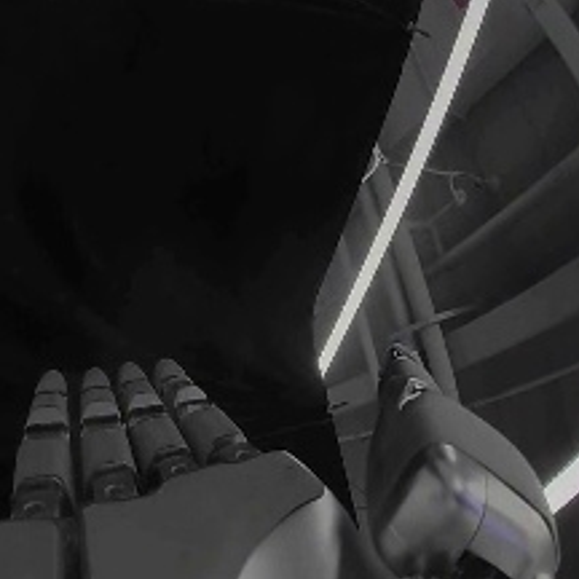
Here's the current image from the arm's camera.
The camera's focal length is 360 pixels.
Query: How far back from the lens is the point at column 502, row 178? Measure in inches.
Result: 82.8 inches
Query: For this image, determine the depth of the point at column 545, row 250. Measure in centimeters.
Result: 200.8 centimeters
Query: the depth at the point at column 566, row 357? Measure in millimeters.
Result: 1906 millimeters
